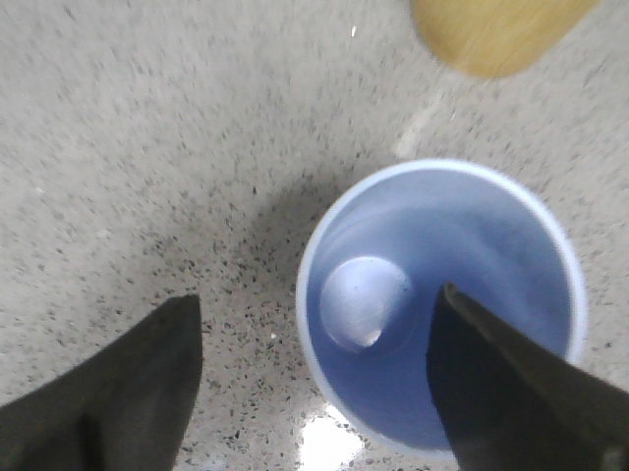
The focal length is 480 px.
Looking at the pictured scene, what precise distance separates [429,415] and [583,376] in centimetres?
8.3

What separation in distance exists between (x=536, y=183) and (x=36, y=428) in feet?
0.791

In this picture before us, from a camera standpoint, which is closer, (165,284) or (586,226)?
(165,284)

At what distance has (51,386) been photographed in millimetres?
74

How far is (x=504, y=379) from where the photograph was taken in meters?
0.082

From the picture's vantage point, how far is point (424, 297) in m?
0.221

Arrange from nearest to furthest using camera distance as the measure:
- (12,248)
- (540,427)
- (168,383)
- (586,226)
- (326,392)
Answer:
(540,427), (168,383), (326,392), (12,248), (586,226)

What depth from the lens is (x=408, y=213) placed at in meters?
0.180

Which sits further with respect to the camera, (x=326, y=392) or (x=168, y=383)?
(x=326, y=392)

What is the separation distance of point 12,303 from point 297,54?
0.179 m

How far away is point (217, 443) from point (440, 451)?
0.123m

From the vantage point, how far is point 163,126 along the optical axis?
0.779ft

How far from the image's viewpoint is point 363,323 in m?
0.227

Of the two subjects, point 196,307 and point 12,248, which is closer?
point 196,307

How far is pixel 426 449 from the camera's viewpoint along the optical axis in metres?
0.123

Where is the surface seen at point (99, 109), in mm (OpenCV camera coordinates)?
(-105, -51, 236)

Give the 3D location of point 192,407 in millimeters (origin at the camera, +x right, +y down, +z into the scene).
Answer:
(-28, 44, 110)

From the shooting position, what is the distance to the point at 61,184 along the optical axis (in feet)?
0.747

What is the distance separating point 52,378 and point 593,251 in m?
0.261

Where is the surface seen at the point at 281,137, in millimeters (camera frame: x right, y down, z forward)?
(-17, -38, 242)

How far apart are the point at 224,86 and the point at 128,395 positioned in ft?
0.627

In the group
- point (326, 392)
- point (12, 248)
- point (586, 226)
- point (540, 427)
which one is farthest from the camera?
point (586, 226)

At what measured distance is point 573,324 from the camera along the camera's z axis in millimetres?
130
